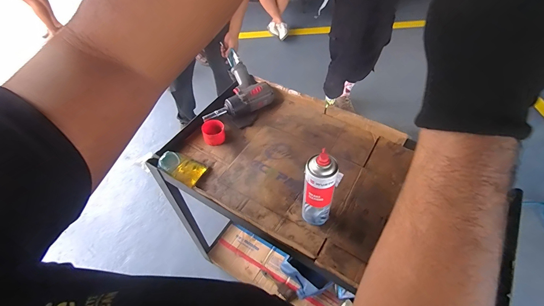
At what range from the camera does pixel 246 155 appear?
846 mm

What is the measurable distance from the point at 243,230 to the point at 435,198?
138.5cm

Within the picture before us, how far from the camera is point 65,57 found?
21.3 centimetres

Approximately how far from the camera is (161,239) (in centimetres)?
154.8

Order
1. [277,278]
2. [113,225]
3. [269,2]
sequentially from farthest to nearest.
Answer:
[269,2], [113,225], [277,278]

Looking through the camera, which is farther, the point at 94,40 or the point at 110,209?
the point at 110,209

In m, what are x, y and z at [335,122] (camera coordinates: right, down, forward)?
(0.198, -0.095, 0.890)

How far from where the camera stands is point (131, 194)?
176.0 cm

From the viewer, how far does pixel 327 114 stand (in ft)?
2.995

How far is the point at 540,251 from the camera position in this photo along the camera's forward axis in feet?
5.127

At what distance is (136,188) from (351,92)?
1.548 m

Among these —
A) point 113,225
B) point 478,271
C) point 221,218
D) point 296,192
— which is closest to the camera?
point 478,271

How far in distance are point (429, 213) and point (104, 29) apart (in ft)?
0.845

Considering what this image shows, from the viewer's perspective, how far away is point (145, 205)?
170.5cm

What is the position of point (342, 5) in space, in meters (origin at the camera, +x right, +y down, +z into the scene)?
(0.365, -0.761, 1.473)

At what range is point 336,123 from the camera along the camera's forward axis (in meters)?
0.888

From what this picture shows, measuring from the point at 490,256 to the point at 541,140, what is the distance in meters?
2.330

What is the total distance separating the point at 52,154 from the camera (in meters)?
0.218

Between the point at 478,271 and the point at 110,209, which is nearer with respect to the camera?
the point at 478,271

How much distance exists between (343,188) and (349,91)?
1.390m

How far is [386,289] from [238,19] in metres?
1.456

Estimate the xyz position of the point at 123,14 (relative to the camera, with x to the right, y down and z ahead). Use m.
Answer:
(-0.109, -0.102, 0.209)
